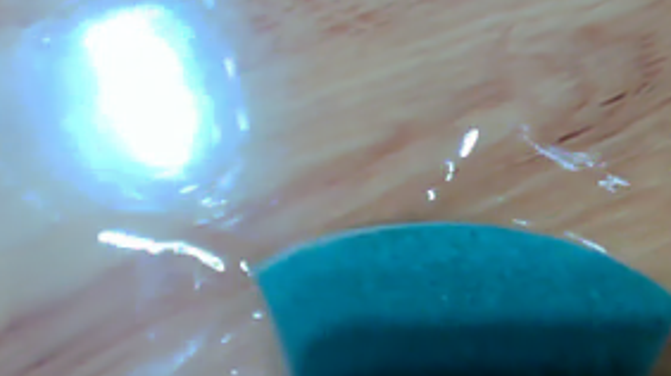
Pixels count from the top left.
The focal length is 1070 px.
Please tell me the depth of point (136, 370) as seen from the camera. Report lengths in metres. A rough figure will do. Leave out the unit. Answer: 0.22
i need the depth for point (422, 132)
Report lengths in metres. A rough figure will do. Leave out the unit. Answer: 0.22
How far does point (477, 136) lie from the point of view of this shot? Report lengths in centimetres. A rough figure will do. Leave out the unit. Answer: 23
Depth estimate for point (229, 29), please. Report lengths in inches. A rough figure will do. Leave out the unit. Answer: 9
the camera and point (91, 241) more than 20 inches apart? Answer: no
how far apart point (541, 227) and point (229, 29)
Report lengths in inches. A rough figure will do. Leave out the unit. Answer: 3
